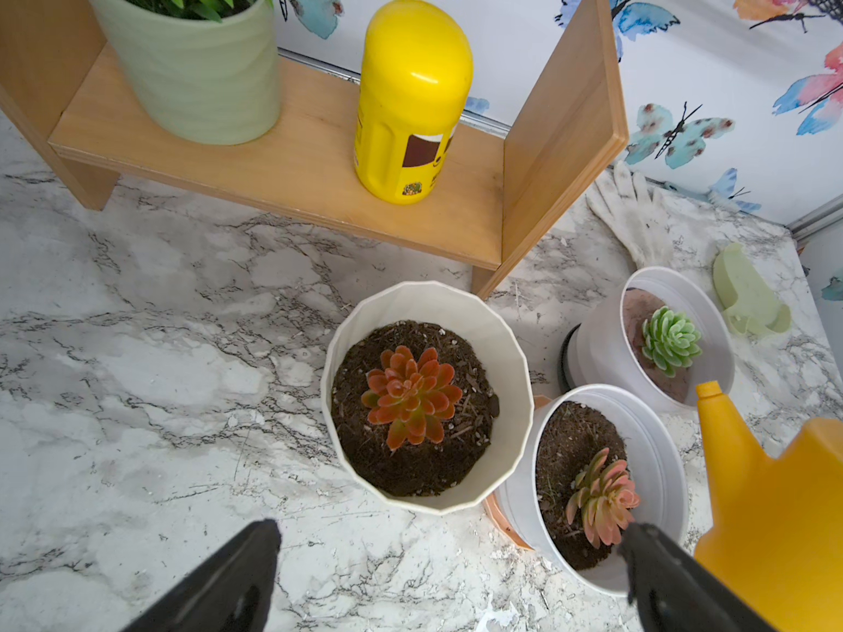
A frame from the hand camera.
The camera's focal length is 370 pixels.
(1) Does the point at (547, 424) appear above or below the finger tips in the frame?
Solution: In the frame, the point at (547, 424) is above the finger tips.
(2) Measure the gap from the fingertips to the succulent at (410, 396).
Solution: 14.5 cm.
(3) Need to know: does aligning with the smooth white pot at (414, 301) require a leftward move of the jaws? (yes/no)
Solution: Yes.
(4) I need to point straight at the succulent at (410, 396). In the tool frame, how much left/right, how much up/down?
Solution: The gripper should go 2.5 cm left and 5.3 cm down.
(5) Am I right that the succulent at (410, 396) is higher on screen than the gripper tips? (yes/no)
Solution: Yes.
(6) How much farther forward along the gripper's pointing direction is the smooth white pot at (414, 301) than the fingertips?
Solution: Close to 18.7 cm.
